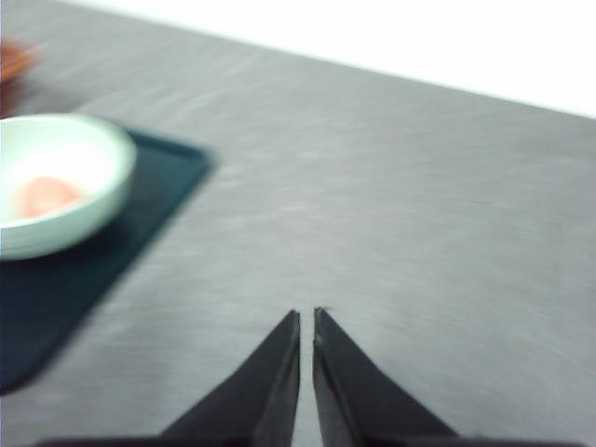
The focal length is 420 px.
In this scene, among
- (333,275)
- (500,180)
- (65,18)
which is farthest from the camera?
(65,18)

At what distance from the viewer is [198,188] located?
0.392 metres

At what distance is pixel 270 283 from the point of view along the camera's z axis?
0.318 meters

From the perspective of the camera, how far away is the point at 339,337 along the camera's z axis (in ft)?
0.342

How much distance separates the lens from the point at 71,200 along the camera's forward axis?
1.122ft

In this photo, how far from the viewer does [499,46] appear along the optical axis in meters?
0.593

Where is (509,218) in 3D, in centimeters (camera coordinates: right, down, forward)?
(20.2, -0.4, 41.9)

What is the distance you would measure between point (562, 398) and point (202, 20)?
682 millimetres

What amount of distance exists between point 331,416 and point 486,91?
25.79 inches

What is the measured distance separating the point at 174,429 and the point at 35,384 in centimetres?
22.6

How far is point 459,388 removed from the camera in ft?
0.895

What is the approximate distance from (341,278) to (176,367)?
137 millimetres

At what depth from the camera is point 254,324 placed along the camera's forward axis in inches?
11.41

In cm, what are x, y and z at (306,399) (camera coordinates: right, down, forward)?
(0.1, 10.7, 25.6)

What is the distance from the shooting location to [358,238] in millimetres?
368

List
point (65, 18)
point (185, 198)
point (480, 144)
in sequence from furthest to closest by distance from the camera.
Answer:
point (65, 18)
point (480, 144)
point (185, 198)

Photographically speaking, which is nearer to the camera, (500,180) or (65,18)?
(500,180)

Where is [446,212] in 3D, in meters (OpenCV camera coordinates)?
(0.138, -0.010, 0.413)

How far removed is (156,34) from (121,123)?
274 millimetres

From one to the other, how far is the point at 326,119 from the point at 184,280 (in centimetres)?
29.8

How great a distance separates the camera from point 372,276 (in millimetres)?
337

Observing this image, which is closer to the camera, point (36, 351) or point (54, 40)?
point (36, 351)
